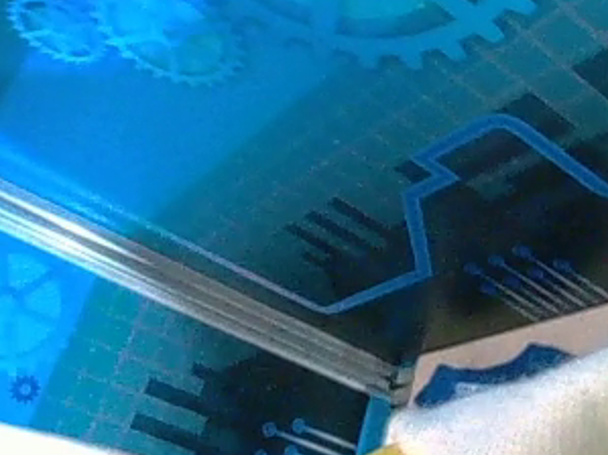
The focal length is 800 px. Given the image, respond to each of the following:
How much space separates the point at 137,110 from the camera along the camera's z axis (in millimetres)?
760

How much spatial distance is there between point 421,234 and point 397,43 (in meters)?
0.272

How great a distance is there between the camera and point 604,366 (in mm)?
89

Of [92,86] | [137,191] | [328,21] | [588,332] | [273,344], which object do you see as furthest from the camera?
[273,344]

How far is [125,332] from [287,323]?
206mm

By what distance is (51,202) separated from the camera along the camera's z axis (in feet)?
3.196

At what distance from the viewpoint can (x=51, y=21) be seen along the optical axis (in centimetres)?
68.1

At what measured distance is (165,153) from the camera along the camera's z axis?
811mm

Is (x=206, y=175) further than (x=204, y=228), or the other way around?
(x=204, y=228)

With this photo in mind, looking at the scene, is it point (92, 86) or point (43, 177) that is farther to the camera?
point (43, 177)

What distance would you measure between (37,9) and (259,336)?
1.774 feet

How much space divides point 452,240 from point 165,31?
34.1cm

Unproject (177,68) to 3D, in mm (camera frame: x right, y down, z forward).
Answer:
(-103, -134, 686)

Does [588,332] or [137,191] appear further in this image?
[137,191]

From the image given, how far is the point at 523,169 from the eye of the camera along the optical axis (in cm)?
66.0

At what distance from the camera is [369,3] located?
1.819 ft

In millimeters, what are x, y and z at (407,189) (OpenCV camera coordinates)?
(98, -35, 742)

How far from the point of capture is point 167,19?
25.00 inches

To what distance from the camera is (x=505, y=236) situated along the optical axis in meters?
0.762

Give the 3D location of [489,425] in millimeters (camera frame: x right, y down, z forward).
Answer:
(19, 21, 82)

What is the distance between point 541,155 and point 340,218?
0.821ft

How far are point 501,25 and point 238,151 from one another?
12.39 inches

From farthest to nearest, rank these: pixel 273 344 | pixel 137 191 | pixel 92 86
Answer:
pixel 273 344, pixel 137 191, pixel 92 86
